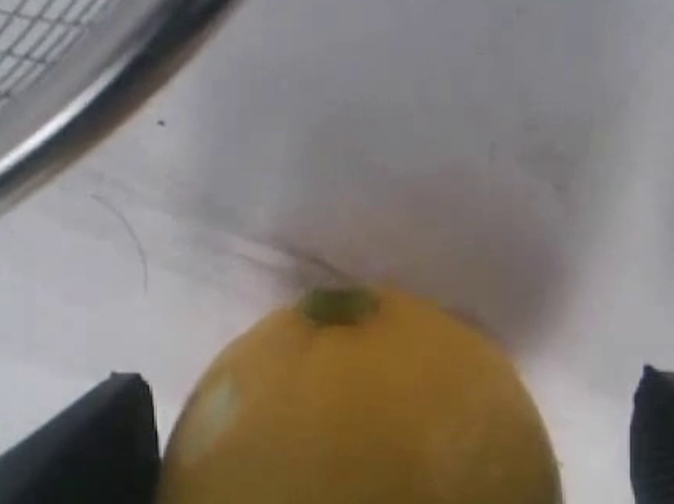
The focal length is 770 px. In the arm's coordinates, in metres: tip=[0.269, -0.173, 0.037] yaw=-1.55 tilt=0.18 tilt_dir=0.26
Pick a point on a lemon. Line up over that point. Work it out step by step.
Lemon: pixel (358, 462)
Going straight down, the gripper lands at: (396, 427)
Gap right in the picture ~ -0.004 m
Gap up in the picture ~ 0.008 m (as if seen from straight overhead; perspective puts the point's pixel below the landing spot)
Picture right, in the arm's axes = (cos(yaw), sin(yaw)) = (cos(-1.55), sin(-1.55)) = (0.021, -1.000)
Picture up, in the arm's axes = (-sin(yaw), cos(yaw)) = (1.000, 0.021)
Move = gap right * picture right + gap up * picture up = -0.004 * (0.021, -1.000) + 0.008 * (1.000, 0.021) = (0.008, 0.004) m
Goal = tip + move = (0.269, -0.173) + (0.008, 0.004) = (0.277, -0.169) m
Length of the move = sqrt(0.008**2 + 0.004**2) = 0.009 m
Lined up before the move (within 0.02 m)? 0.009 < 0.02, so yes
